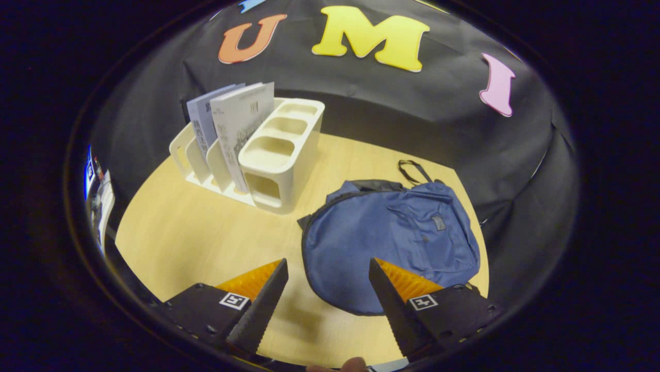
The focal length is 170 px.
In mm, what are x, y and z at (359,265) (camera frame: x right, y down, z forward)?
(57, 124, 272)

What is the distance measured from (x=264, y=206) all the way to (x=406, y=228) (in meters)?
0.311

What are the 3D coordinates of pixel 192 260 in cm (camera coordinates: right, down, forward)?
(-30.1, 14.9, 26.5)

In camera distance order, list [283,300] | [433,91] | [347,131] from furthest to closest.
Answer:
[347,131], [433,91], [283,300]

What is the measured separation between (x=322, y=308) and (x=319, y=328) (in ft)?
0.161

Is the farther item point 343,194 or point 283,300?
point 343,194

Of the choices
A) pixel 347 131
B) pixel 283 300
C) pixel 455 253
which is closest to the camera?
pixel 283 300

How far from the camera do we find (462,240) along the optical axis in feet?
1.010

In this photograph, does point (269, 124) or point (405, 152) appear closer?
point (269, 124)

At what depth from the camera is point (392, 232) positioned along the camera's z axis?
1.014ft

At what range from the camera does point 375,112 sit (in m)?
0.478

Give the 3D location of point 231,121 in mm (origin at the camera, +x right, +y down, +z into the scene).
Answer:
(-167, -161, 234)

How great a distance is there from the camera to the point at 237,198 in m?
0.385

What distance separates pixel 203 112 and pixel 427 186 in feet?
1.896

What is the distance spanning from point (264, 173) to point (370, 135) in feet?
1.529

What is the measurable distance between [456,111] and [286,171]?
571mm

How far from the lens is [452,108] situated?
1.160ft

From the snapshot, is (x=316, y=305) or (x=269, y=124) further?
(x=269, y=124)

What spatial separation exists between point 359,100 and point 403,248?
50.2 centimetres

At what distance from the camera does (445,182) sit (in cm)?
52.1

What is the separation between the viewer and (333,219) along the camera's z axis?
0.329 meters

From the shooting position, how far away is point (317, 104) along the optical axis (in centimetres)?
34.9

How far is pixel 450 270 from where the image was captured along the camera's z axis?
0.863 ft
